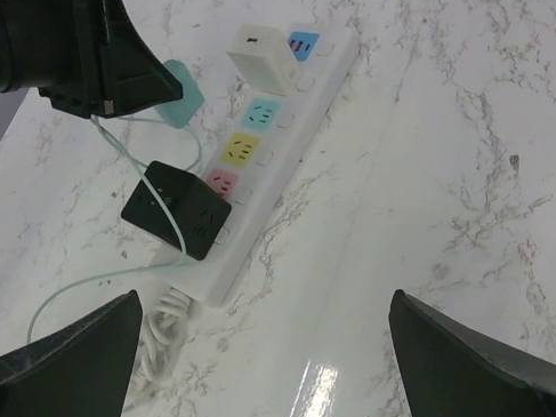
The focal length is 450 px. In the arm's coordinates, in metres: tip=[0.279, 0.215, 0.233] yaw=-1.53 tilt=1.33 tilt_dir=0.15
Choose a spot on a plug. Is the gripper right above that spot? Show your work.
Plug: pixel (263, 56)
Going straight down, the gripper lands at: (388, 386)
Offset right in the image ≈ -0.057 m
Offset up in the image ≈ 0.268 m
Image right, in the arm's axes = (cos(yaw), sin(yaw)) = (cos(-1.53), sin(-1.53)) = (0.041, -0.999)
Image up, in the arm's axes = (-sin(yaw), cos(yaw)) = (0.999, 0.041)
Move = offset right × image right + offset up × image up = -0.057 × (0.041, -0.999) + 0.268 × (0.999, 0.041) = (0.265, 0.068) m
Goal = tip + move = (0.279, 0.215) + (0.265, 0.068) = (0.544, 0.283) m
Distance to move = √(0.265² + 0.068²) = 0.274 m
Lined up (within 0.02 m)? 0.274 ≥ 0.02, so no
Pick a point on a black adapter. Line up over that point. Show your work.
Black adapter: pixel (199, 210)
Going straight down, the gripper lands at: (388, 386)
Offset right in the image ≈ -0.126 m
Offset up in the image ≈ 0.141 m
Image right, in the arm's axes = (cos(yaw), sin(yaw)) = (cos(-1.53), sin(-1.53)) = (0.041, -0.999)
Image up, in the arm's axes = (-sin(yaw), cos(yaw)) = (0.999, 0.041)
Move = offset right × image right + offset up × image up = -0.126 × (0.041, -0.999) + 0.141 × (0.999, 0.041) = (0.136, 0.132) m
Goal = tip + move = (0.279, 0.215) + (0.136, 0.132) = (0.415, 0.347) m
Distance to move = √(0.136² + 0.132²) = 0.190 m
Lined up before moving (within 0.02 m)? 0.190 ≥ 0.02, so no
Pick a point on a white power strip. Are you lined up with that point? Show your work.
White power strip: pixel (250, 170)
Going straight down, the gripper lands at: (388, 386)
Offset right in the image ≈ -0.097 m
Offset up in the image ≈ 0.195 m
Image right, in the arm's axes = (cos(yaw), sin(yaw)) = (cos(-1.53), sin(-1.53)) = (0.041, -0.999)
Image up, in the arm's axes = (-sin(yaw), cos(yaw)) = (0.999, 0.041)
Move = offset right × image right + offset up × image up = -0.097 × (0.041, -0.999) + 0.195 × (0.999, 0.041) = (0.191, 0.105) m
Goal = tip + move = (0.279, 0.215) + (0.191, 0.105) = (0.470, 0.320) m
Distance to move = √(0.191² + 0.105²) = 0.218 m
Lined up (within 0.02 m)? 0.218 ≥ 0.02, so no
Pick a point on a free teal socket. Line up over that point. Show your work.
Free teal socket: pixel (176, 113)
Going straight down, the gripper lands at: (388, 386)
Offset right in the image ≈ -0.142 m
Offset up in the image ≈ 0.233 m
Image right, in the arm's axes = (cos(yaw), sin(yaw)) = (cos(-1.53), sin(-1.53)) = (0.041, -0.999)
Image up, in the arm's axes = (-sin(yaw), cos(yaw)) = (0.999, 0.041)
Move = offset right × image right + offset up × image up = -0.142 × (0.041, -0.999) + 0.233 × (0.999, 0.041) = (0.227, 0.151) m
Goal = tip + move = (0.279, 0.215) + (0.227, 0.151) = (0.506, 0.366) m
Distance to move = √(0.227² + 0.151²) = 0.273 m
Lined up before moving (within 0.02 m)? 0.273 ≥ 0.02, so no
